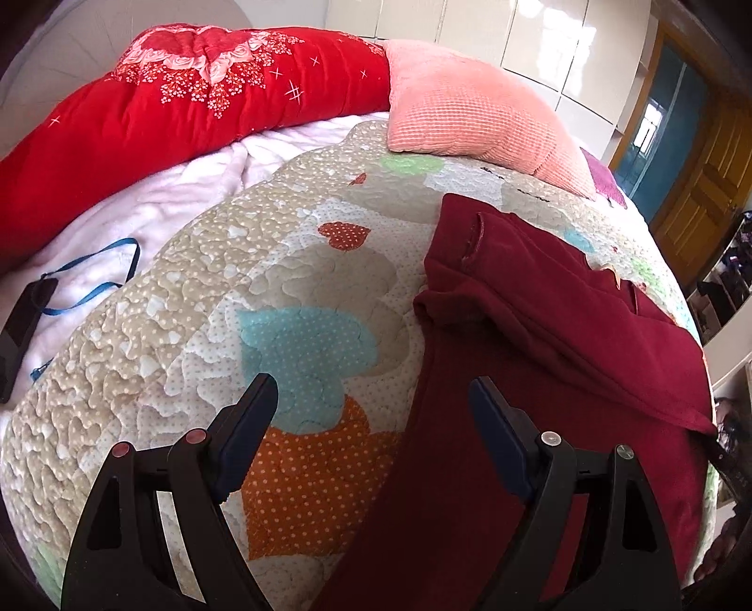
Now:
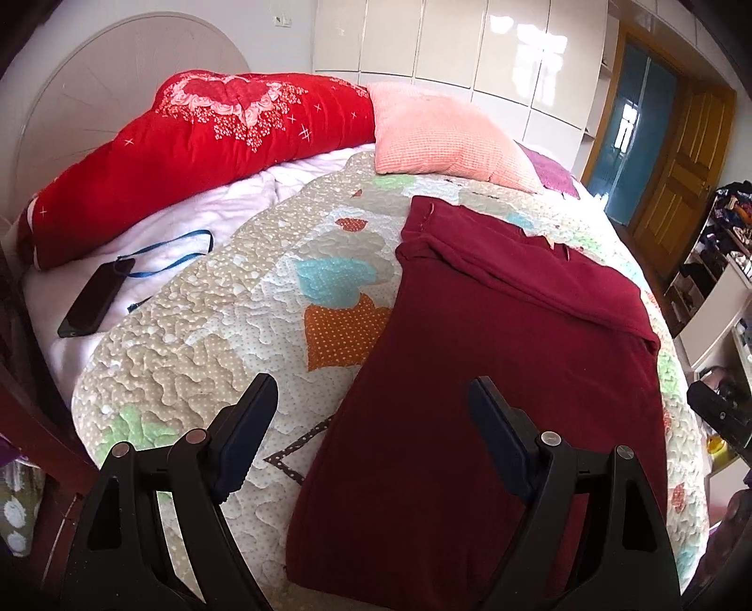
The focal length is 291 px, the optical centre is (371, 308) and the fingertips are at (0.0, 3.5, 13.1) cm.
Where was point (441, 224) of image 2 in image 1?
[496, 260]
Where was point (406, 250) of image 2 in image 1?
[435, 308]
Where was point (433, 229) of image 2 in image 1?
[484, 270]
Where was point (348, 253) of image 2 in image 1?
[332, 297]
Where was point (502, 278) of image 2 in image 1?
[578, 364]
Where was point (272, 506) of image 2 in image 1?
out of view
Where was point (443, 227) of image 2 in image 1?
[500, 265]
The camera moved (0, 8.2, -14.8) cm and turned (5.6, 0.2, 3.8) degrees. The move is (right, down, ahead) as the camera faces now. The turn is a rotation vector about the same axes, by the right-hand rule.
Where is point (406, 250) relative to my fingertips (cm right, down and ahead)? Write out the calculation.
Same point in image 1: (435, 308)
Lens distortion: small
Corrected for the turn = (435, 308) rotated by (-5.6, -0.2, -3.8) degrees = (435, 332)
Disparity in y = 332 - 250 = 82 px
Pixels from centre = 332 - 308 = 24 px
Depth = (focal length × move down - pixels from centre × move ahead) / disparity = (291 × 8.2 - 24 × (-14.8)) / 82 = (2386.2 - (-355.2)) / 82 = 2741.4 / 82 = 33.4 cm
Right of the camera = (x - centre x) × depth / focal length = (406 - 371) × 33.4 / 291 = 4.0 cm
Down from the camera = (y - centre y) × depth / focal length = (250 - 308) × 33.4 / 291 = -6.7 cm
Offset = (right, down, depth) - fingertips = (4.0, -6.7, 33.4) - (0.0, 3.5, 13.1) = (4.0, -10.2, 20.3) cm
Between the fingers? no
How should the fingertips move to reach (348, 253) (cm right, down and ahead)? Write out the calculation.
Same point in image 1: (332, 297)
Lens distortion: small
Corrected for the turn = (332, 297) rotated by (-5.6, -0.2, -3.8) degrees = (331, 328)
Disparity in y = 328 - 253 = 75 px
Pixels from centre = 328 - 308 = 20 px
Depth = (focal length × move down - pixels from centre × move ahead) / disparity = (291 × 8.2 - 20 × (-14.8)) / 75 = (2386.2 - (-296)) / 75 = 2682.2 / 75 = 35.8 cm
Right of the camera = (x - centre x) × depth / focal length = (348 - 371) × 35.8 / 291 = -2.8 cm
Down from the camera = (y - centre y) × depth / focal length = (253 - 308) × 35.8 / 291 = -6.8 cm
Offset = (right, down, depth) - fingertips = (-2.8, -6.8, 35.8) - (0.0, 3.5, 13.1) = (-2.8, -10.3, 22.7) cm
Between the fingers? no
